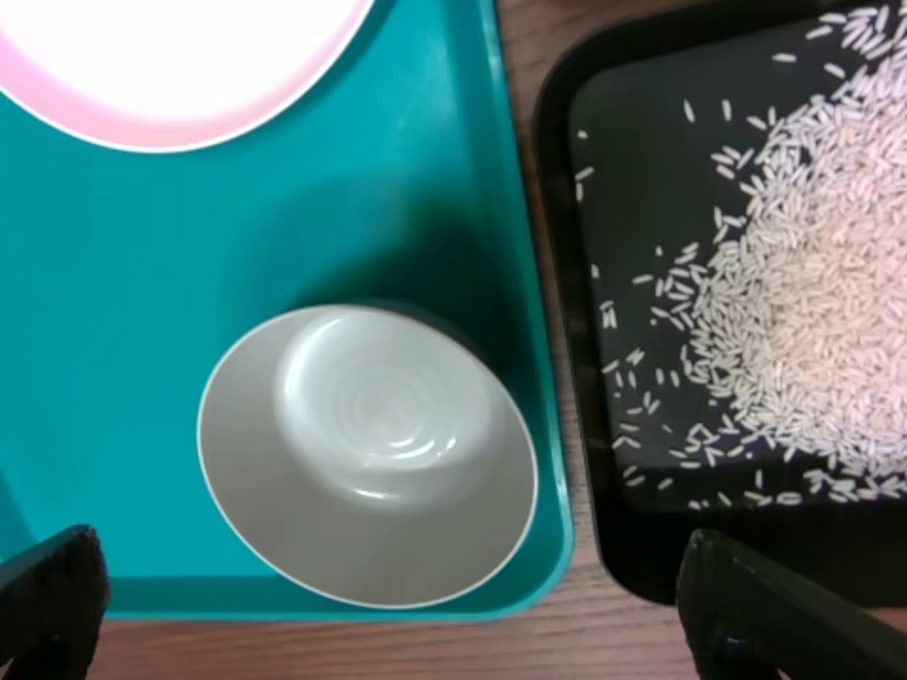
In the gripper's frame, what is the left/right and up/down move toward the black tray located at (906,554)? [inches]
7.4 in to the right, 3.7 in down
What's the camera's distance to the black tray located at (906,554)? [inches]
8.7 in
